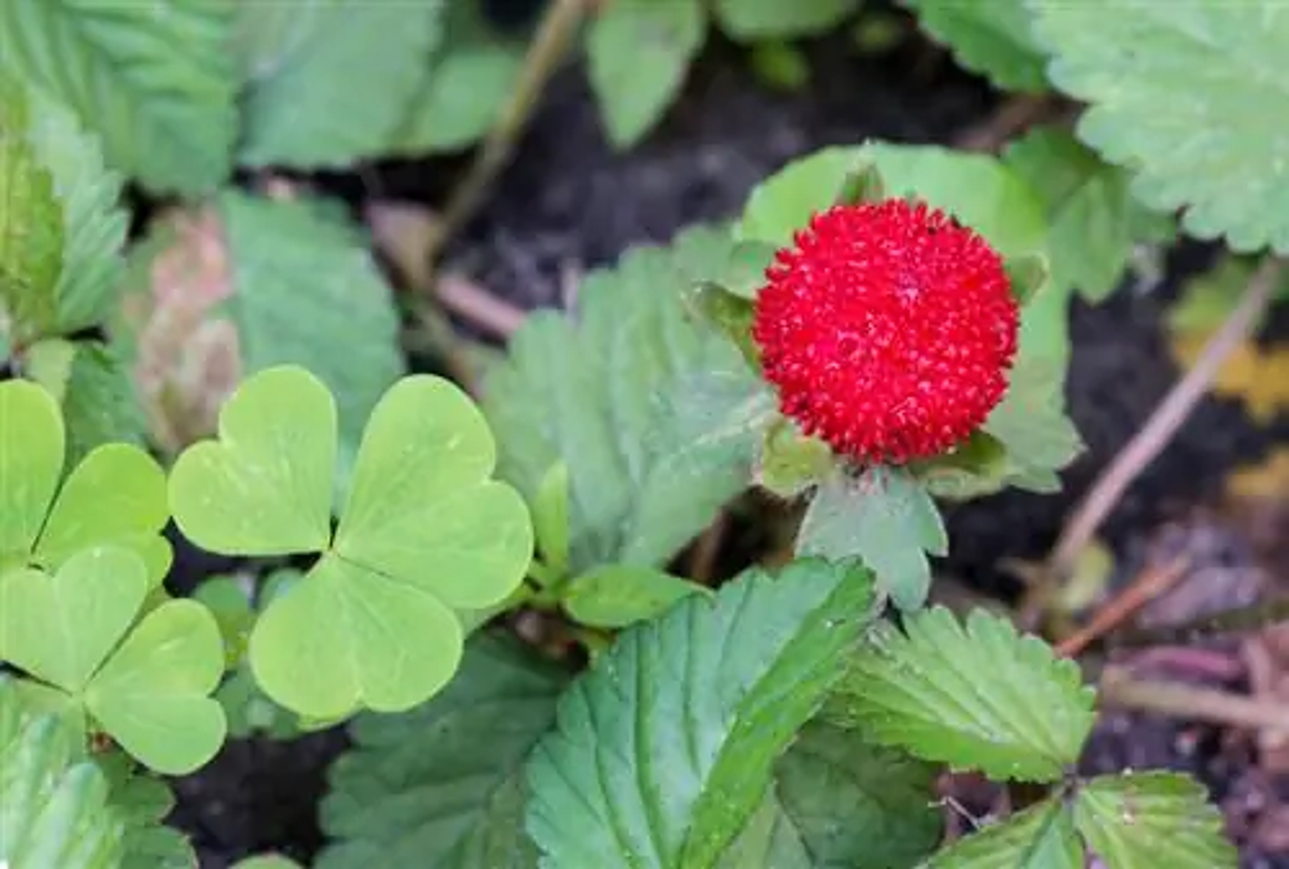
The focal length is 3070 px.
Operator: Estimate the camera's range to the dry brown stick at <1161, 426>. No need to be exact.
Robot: 18 cm
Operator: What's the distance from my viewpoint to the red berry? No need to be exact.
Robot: 15 cm
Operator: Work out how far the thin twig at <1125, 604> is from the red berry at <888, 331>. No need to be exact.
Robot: 4 cm
